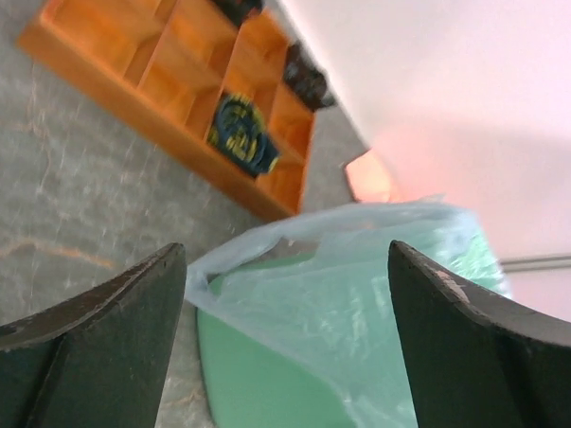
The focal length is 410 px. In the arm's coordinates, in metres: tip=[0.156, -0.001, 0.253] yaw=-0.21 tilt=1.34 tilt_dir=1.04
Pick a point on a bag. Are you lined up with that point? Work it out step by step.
Bag: at (310, 305)
Going straight down, the gripper lands at: (6, 290)
Offset right in the picture ≈ 0.137 m
Offset up in the picture ≈ -0.012 m
Picture right, in the arm's axes = (cos(yaw), sin(yaw)) = (cos(-0.21), sin(-0.21)) = (0.978, -0.208)
Picture up, in the arm's axes = (-sin(yaw), cos(yaw)) = (0.208, 0.978)
Move = offset right × picture right + offset up × picture up = 0.137 × (0.978, -0.208) + (-0.012) × (0.208, 0.978) = (0.131, -0.040) m
Goal = tip + move = (0.156, -0.001) + (0.131, -0.040) = (0.287, -0.041) m
Distance to move = √(0.131² + (-0.040)²) = 0.137 m
Lined up (within 0.02 m)? 0.137 ≥ 0.02, so no
